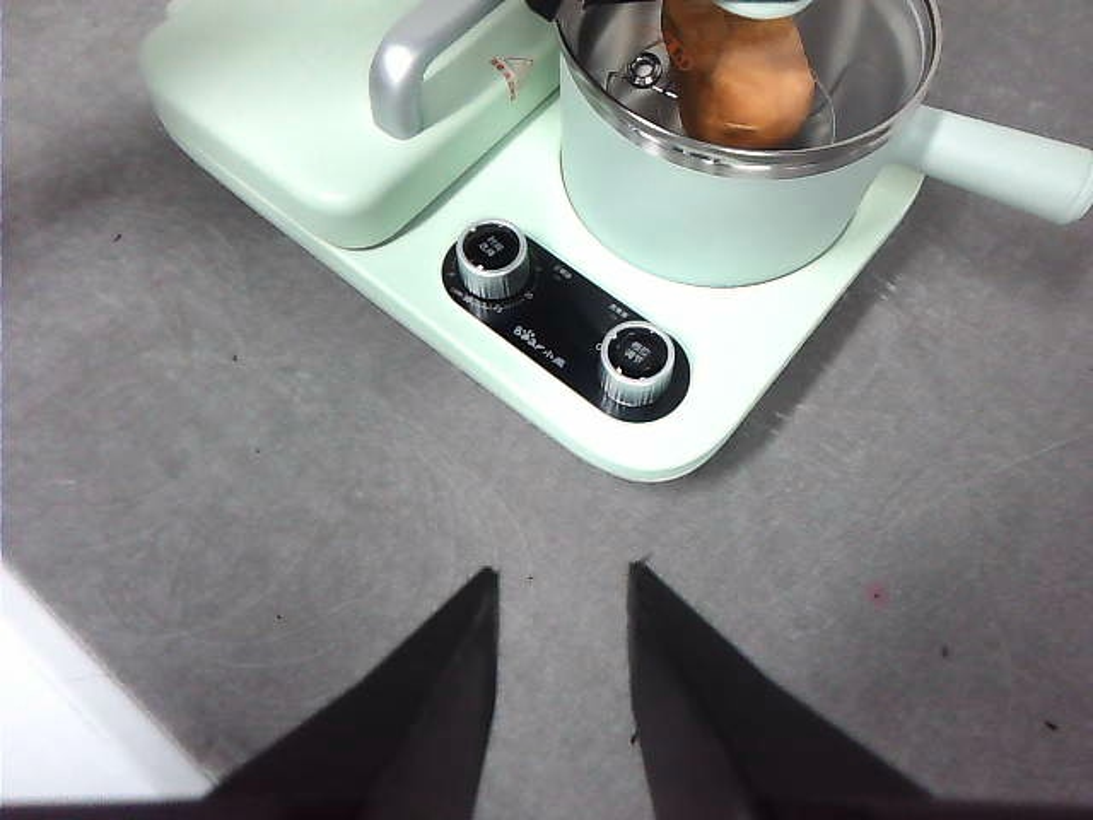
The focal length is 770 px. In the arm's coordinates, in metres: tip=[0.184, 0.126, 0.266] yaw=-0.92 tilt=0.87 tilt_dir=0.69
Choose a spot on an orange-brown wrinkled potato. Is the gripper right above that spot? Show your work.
Orange-brown wrinkled potato: pixel (742, 69)
Spot straight below the gripper: (577, 741)
Error right in the image ≈ 0.068 m
Error up in the image ≈ 0.245 m
Image right, in the arm's axes = (cos(yaw), sin(yaw)) = (cos(-0.92), sin(-0.92)) = (0.606, -0.796)
Image up, in the arm's axes = (-sin(yaw), cos(yaw)) = (0.796, 0.606)
Move = error right * image right + error up * image up = 0.068 * (0.606, -0.796) + 0.245 * (0.796, 0.606) = (0.236, 0.094) m
New position = tip + move = (0.184, 0.126) + (0.236, 0.094) = (0.420, 0.220) m
Length of the move = sqrt(0.236^2 + 0.094^2) = 0.254 m
Lined up (within 0.02 m)? 0.254 >= 0.02, so no
